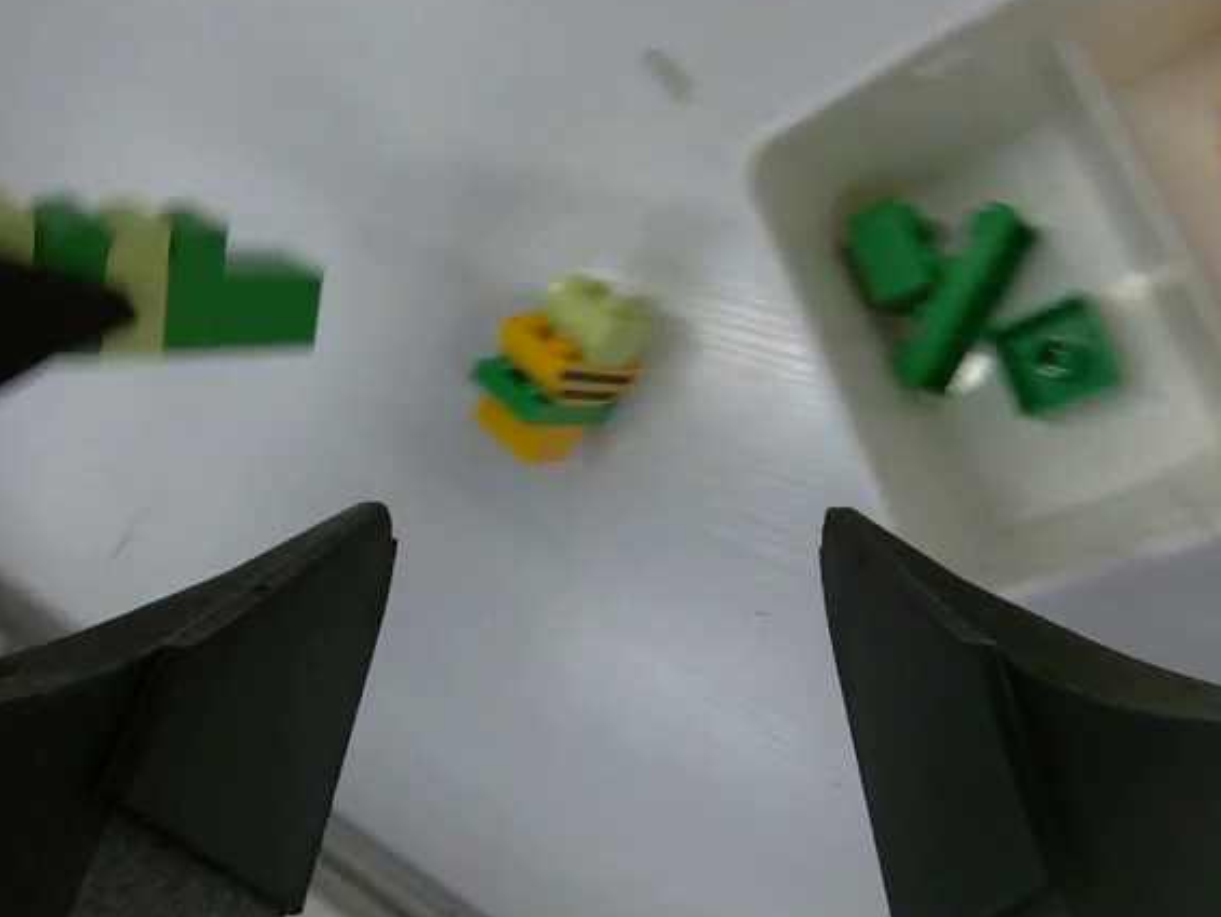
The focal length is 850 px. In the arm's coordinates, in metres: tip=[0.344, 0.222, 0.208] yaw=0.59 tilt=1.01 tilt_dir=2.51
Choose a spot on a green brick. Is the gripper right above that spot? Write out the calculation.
Green brick: pixel (523, 398)
Going straight down, the gripper lands at: (861, 489)
Offset right in the image ≈ -0.106 m
Offset up in the image ≈ 0.032 m
Image right, in the arm's axes = (cos(yaw), sin(yaw)) = (cos(0.59), sin(0.59)) = (0.831, 0.556)
Image up, in the arm's axes = (-sin(yaw), cos(yaw)) = (-0.556, 0.831)
Move = offset right × image right + offset up × image up = -0.106 × (0.831, 0.556) + 0.032 × (-0.556, 0.831) = (-0.106, -0.032) m
New position = tip + move = (0.344, 0.222) + (-0.106, -0.032) = (0.238, 0.190) m
Distance to move = √((-0.106)² + (-0.032)²) = 0.111 m
Lined up (within 0.02 m)? 0.111 ≥ 0.02, so no
